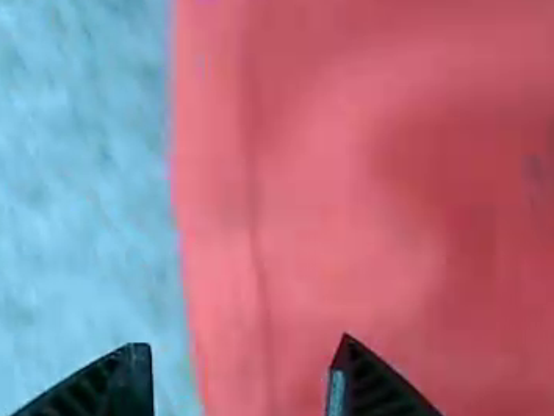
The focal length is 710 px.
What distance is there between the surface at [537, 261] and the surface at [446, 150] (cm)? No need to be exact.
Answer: Approximately 4 cm
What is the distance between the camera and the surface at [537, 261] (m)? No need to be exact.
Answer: Approximately 0.18 m
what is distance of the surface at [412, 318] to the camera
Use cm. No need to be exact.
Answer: Approximately 18 cm
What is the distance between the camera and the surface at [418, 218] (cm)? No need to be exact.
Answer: Approximately 17 cm
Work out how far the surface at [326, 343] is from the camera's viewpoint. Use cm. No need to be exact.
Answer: Approximately 18 cm
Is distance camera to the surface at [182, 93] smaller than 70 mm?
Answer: No
